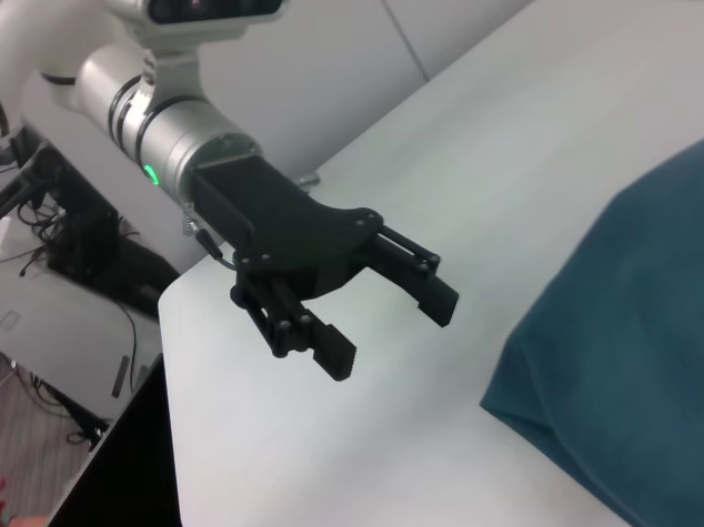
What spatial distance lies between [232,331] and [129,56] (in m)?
0.308

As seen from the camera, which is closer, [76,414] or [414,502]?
[414,502]

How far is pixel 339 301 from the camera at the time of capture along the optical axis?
57.7 centimetres

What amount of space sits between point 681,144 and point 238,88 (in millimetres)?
489

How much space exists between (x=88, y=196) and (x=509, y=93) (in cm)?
107.4

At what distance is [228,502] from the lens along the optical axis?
473 mm

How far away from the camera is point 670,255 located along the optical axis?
0.333 meters

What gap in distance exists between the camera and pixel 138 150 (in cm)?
38.5

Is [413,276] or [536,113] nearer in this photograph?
[413,276]

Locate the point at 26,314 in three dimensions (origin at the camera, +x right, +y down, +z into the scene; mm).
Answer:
(-751, 118, 1573)

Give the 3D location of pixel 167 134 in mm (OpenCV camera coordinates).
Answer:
(-101, -70, 370)

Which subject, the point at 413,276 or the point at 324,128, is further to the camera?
the point at 324,128

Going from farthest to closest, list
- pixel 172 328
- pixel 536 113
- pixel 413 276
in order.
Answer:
1. pixel 172 328
2. pixel 536 113
3. pixel 413 276

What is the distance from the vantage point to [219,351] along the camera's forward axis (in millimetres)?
634

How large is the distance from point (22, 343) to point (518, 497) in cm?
149.5

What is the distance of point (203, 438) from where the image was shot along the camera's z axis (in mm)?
546

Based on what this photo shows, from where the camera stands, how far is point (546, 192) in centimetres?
51.6

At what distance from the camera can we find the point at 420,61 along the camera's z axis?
84.1 centimetres

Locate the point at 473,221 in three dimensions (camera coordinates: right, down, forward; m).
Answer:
(0.099, -0.034, 0.544)

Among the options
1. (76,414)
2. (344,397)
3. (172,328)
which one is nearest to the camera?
(344,397)

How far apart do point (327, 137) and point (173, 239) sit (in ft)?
0.747

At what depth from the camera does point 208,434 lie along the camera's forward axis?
21.54 inches

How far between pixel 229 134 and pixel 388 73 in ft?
1.667
